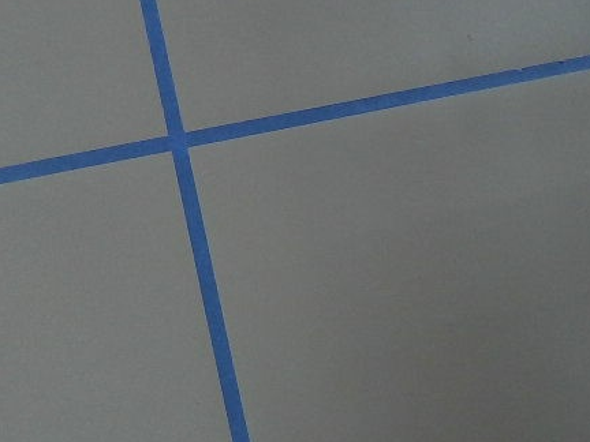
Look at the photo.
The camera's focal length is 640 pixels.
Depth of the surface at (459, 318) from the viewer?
About 40.5 centimeters.
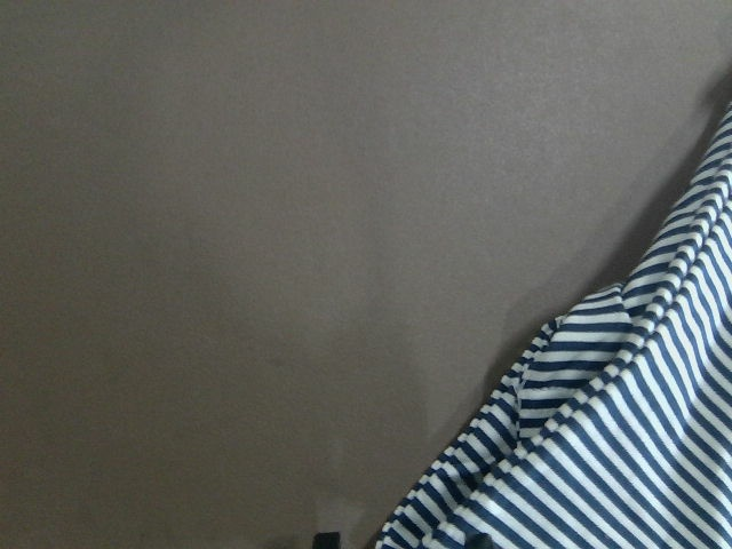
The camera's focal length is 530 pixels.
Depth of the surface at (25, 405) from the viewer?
About 14.6 centimeters.
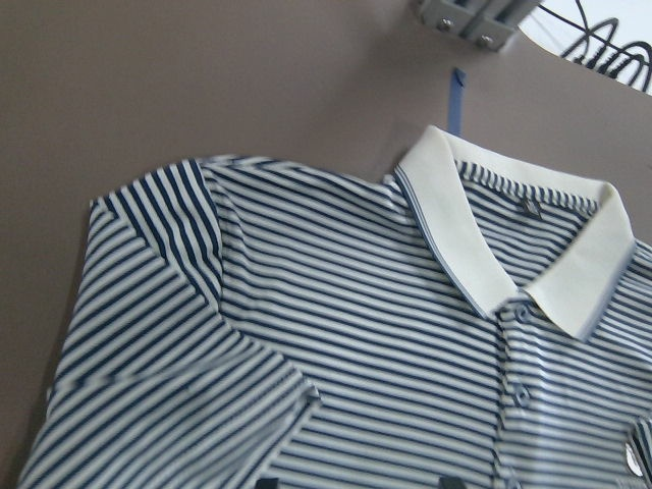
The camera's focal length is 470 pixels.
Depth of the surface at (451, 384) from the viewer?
About 27.0 centimeters.
